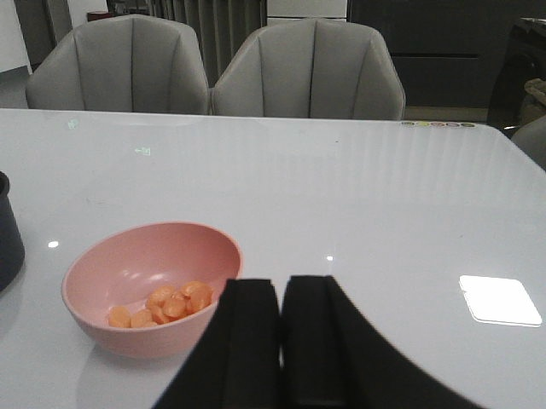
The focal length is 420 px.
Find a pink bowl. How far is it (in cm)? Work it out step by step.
Position in the image: (141, 259)
Endpoints: (105, 348), (184, 223)
Apparent size = √((184 − 105)² + (348 − 223)²) = 148 px
Actual size ≈ 12.8 cm
Distance from the camera = focal length × actual size ÷ apparent size = 420 × 12.8 ÷ 148 = 36.3 cm
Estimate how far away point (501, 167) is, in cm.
63.2
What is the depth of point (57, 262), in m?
0.430
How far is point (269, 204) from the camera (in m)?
0.532
